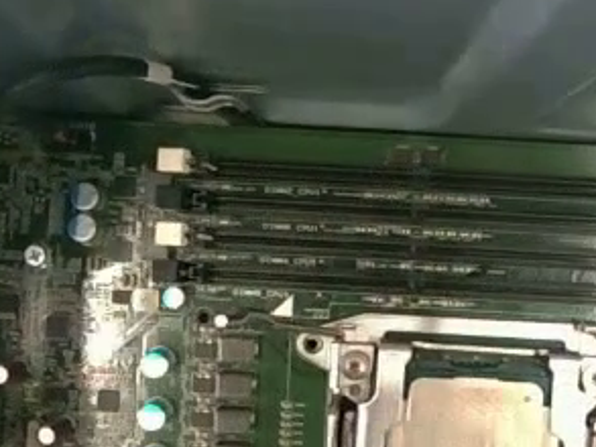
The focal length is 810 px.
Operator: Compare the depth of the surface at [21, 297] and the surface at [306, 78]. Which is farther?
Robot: Checking the surface at [21, 297] against the surface at [306, 78], the farther from the camera turns out to be the surface at [21, 297].
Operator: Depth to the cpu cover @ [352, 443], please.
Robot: The cpu cover @ [352, 443] sits 22.8 cm from the camera.
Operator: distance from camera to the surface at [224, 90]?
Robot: From where the picture was taken, the surface at [224, 90] is about 21.8 cm away.
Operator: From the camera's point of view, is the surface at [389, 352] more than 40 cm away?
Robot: no
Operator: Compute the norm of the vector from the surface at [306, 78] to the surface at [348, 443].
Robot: A string stretched from the surface at [306, 78] to the surface at [348, 443] would measure 10.4 cm.
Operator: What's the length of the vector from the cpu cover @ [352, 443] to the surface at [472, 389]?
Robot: The straight-line distance between the cpu cover @ [352, 443] and the surface at [472, 389] is 3.7 cm.
